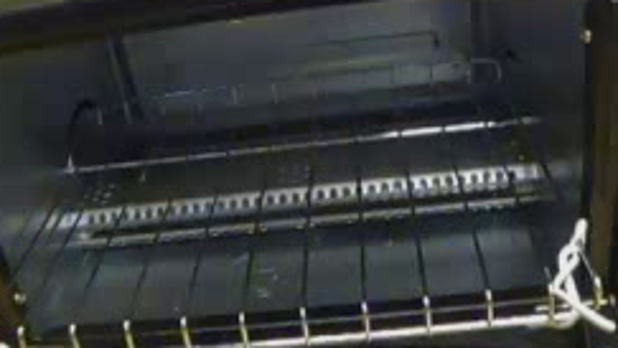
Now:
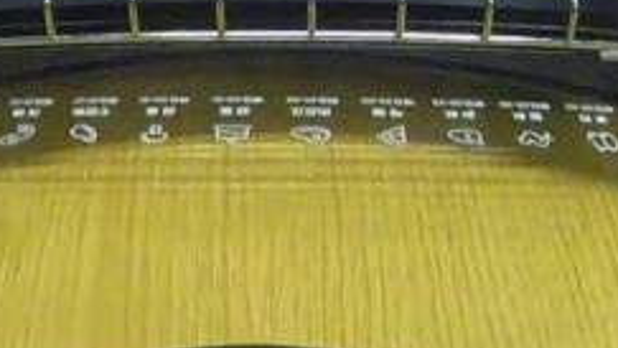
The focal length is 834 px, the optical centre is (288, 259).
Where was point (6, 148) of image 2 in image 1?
out of view
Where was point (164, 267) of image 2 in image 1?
out of view
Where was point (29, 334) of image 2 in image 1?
out of view
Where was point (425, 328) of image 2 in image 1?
out of view
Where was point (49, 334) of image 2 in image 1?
out of view
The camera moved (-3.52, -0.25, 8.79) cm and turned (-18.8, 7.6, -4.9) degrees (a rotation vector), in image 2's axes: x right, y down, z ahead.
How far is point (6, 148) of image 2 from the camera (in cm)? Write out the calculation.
In image 1: out of view, so can't triangulate
Depth by eye ≈ 23.3 cm
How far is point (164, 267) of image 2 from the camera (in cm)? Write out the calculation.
In image 1: out of view, so can't triangulate
Depth by eye ≈ 21.1 cm
